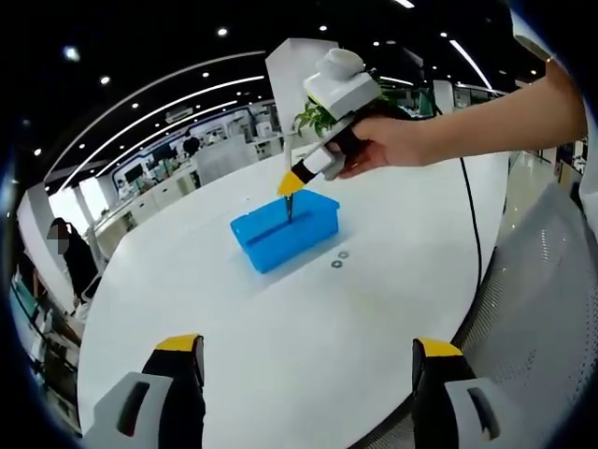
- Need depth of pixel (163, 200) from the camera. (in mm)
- around 1989 mm
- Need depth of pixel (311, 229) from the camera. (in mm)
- around 309 mm
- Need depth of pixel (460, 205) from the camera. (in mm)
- around 338 mm
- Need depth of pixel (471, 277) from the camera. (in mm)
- around 200 mm
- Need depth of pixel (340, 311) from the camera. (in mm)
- around 219 mm
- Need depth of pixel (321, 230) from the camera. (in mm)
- around 322 mm
